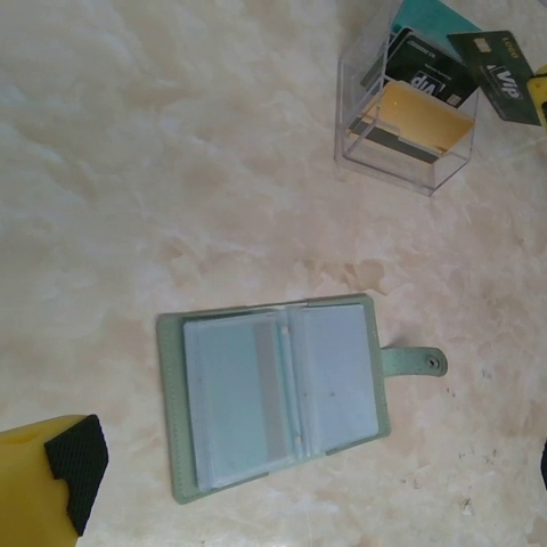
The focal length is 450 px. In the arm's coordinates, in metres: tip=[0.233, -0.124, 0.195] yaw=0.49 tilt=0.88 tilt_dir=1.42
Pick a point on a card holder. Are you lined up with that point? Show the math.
Card holder: at (278, 393)
Where the gripper would land if it went straight down: (124, 396)
Error right in the picture ≈ 0.091 m
Error up in the picture ≈ 0.000 m
Picture right, in the arm's axes = (cos(yaw), sin(yaw)) = (cos(0.49), sin(0.49)) = (0.882, 0.471)
Picture up, in the arm's axes = (-sin(yaw), cos(yaw)) = (-0.471, 0.882)
Move = error right × picture right + error up × picture up = 0.091 × (0.882, 0.471) + 0.000 × (-0.471, 0.882) = (0.080, 0.043) m
Target = tip + move = (0.233, -0.124) + (0.080, 0.043) = (0.313, -0.081) m
Length of the move = √(0.080² + 0.043²) = 0.091 m
Lined up (within 0.02 m)? 0.091 ≥ 0.02, so no
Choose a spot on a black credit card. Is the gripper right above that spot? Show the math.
Black credit card: at (497, 71)
Where the gripper would land if it went straight down: (124, 396)
Error right in the picture ≈ 0.187 m
Error up in the picture ≈ 0.208 m
Picture right, in the arm's axes = (cos(yaw), sin(yaw)) = (cos(0.49), sin(0.49)) = (0.882, 0.471)
Picture up, in the arm's axes = (-sin(yaw), cos(yaw)) = (-0.471, 0.882)
Move = error right × picture right + error up × picture up = 0.187 × (0.882, 0.471) + 0.208 × (-0.471, 0.882) = (0.067, 0.272) m
Target = tip + move = (0.233, -0.124) + (0.067, 0.272) = (0.300, 0.148) m
Length of the move = √(0.067² + 0.272²) = 0.280 m
Lined up (within 0.02 m)? 0.280 ≥ 0.02, so no
